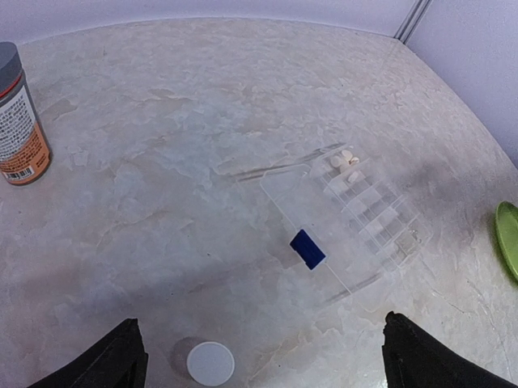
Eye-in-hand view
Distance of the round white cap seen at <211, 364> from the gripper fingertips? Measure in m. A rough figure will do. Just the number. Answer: 0.08
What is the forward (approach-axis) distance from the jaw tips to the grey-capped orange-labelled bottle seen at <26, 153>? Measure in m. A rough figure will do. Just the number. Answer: 0.10
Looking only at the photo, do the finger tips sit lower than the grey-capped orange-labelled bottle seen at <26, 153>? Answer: yes
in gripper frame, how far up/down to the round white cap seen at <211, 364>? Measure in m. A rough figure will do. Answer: 0.07 down
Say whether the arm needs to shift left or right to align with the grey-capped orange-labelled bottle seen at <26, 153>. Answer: left
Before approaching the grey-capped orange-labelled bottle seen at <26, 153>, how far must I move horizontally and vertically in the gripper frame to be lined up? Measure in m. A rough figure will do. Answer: 0.18 left / 0.04 up
